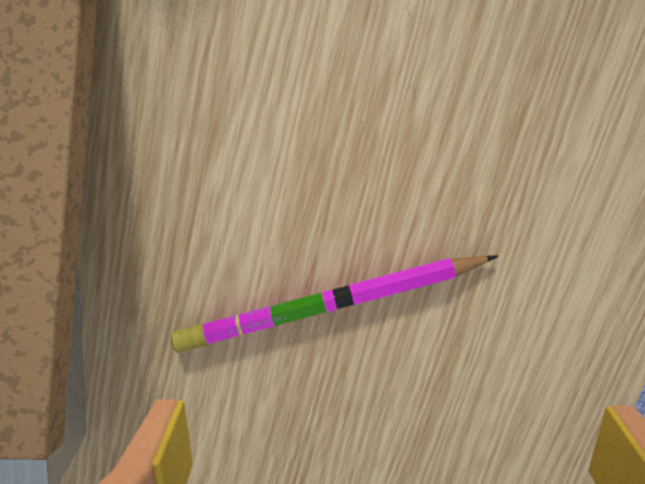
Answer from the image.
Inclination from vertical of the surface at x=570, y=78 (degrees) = 90
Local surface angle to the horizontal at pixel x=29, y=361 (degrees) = 18
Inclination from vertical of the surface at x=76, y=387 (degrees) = 0
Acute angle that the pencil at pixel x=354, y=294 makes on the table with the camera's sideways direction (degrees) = 14
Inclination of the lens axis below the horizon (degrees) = 72
